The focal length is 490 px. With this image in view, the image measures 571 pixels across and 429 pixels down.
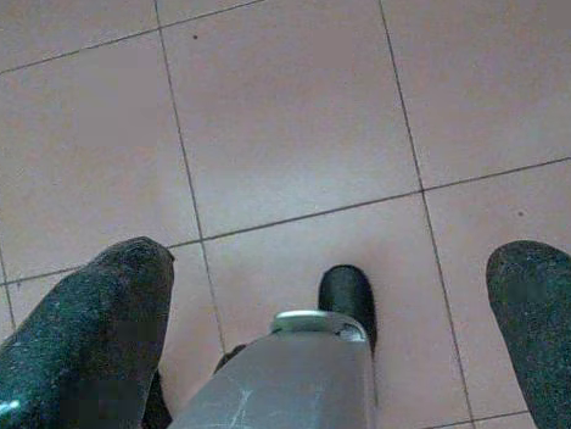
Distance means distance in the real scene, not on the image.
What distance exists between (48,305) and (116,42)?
696 mm

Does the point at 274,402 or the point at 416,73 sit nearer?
the point at 274,402

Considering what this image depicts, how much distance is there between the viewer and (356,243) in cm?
61.8

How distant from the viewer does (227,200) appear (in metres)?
0.650

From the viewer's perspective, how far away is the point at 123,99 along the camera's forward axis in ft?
2.241

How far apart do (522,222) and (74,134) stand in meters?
0.597

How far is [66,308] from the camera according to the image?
0.222 feet

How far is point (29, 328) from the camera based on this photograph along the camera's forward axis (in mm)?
65

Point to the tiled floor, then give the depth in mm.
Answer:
(289, 110), 642 mm

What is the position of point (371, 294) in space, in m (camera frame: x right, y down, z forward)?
(0.109, 0.100, 0.607)

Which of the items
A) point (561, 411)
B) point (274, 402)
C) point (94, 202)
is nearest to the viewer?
point (561, 411)

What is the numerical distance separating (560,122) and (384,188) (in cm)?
22.5

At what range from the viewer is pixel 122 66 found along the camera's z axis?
68.7 cm

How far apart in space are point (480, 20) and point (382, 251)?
0.311 meters

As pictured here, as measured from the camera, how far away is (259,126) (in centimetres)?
64.8

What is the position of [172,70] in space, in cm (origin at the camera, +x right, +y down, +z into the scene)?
(-14.9, -19.1, 67.3)

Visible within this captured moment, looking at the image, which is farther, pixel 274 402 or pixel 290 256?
pixel 290 256

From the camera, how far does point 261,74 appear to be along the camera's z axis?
651mm
